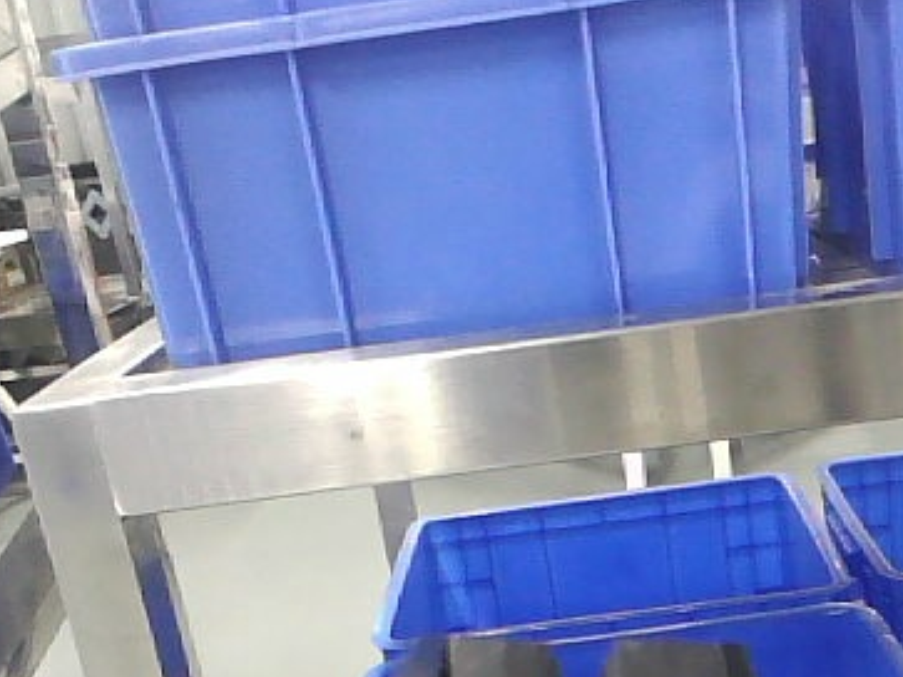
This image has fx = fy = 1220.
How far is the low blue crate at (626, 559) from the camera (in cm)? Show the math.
Real span ≈ 44.6 cm
Endpoints: (390, 589), (824, 535)
Apparent span = √((824 − 390)² + (589 − 535)²) = 437 px
Depth = focal length × real span ÷ apparent span = 1220 × 44.6 ÷ 437 = 124.5 cm
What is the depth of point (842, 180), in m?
0.711
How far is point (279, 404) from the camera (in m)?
0.556
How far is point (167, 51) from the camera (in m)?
0.550
